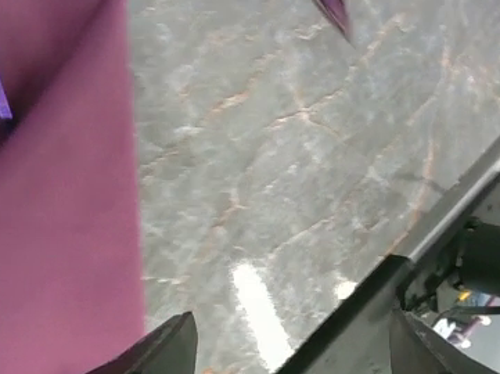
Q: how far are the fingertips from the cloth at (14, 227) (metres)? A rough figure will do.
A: 0.11 meters
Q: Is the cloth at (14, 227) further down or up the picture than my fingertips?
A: up
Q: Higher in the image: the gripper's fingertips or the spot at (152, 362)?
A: the gripper's fingertips
